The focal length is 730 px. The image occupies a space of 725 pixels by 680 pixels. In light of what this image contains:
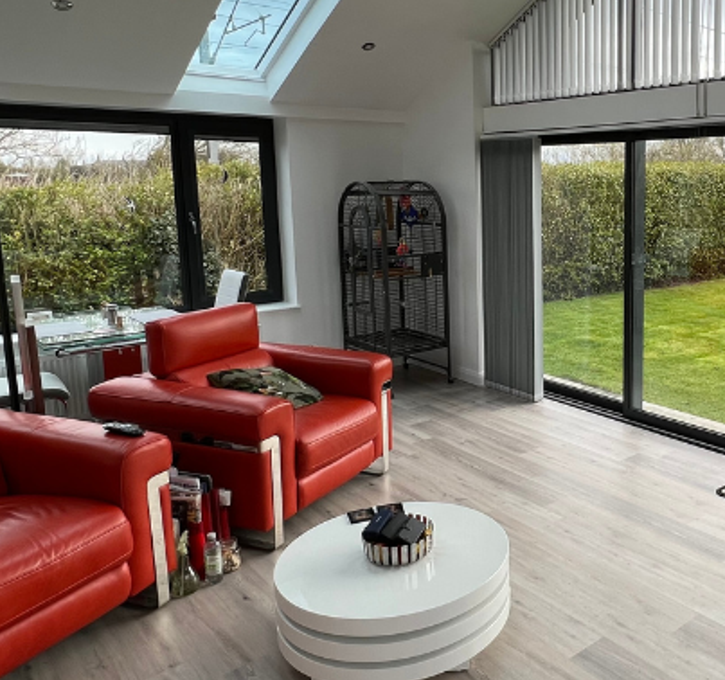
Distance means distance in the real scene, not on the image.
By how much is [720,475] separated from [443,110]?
129 inches

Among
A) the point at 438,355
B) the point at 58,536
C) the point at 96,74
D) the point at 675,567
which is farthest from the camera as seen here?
the point at 438,355

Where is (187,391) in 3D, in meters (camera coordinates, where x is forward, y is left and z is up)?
(3.49, 0.81, -0.23)

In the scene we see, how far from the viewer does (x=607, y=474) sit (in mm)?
3924

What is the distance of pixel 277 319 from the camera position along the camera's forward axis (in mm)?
5793

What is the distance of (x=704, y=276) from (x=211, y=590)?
10.3ft

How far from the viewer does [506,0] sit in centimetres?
465

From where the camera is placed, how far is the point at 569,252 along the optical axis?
5.03 meters

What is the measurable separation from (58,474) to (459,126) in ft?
12.4

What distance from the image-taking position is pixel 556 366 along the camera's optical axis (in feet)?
17.6

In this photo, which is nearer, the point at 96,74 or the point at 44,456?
the point at 44,456

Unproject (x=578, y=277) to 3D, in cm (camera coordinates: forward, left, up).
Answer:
(501, -152, 45)

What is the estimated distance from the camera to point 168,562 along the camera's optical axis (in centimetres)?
295

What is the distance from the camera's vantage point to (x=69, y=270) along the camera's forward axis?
495 cm

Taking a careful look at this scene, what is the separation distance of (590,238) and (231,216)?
2.66 meters

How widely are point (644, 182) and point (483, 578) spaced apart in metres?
3.00

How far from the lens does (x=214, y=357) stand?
399 cm

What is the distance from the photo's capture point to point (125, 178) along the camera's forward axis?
5.08m

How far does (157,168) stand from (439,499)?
10.2ft

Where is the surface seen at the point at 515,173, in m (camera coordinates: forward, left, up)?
(5.01, -1.08, 1.18)

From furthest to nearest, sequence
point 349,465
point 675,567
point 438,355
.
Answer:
point 438,355 → point 349,465 → point 675,567

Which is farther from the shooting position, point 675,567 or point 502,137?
point 502,137
